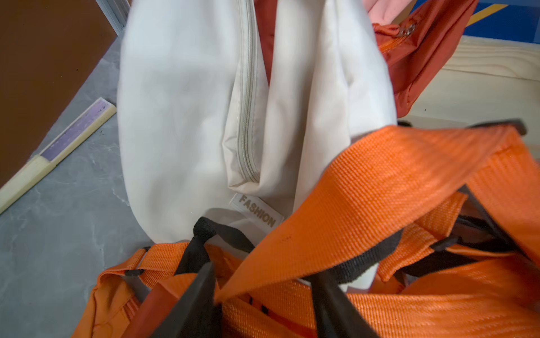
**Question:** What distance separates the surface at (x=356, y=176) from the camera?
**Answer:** About 8 centimeters.

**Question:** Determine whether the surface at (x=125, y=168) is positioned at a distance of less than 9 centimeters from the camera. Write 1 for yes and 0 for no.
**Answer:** 0

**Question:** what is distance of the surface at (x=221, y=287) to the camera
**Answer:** About 14 centimeters.

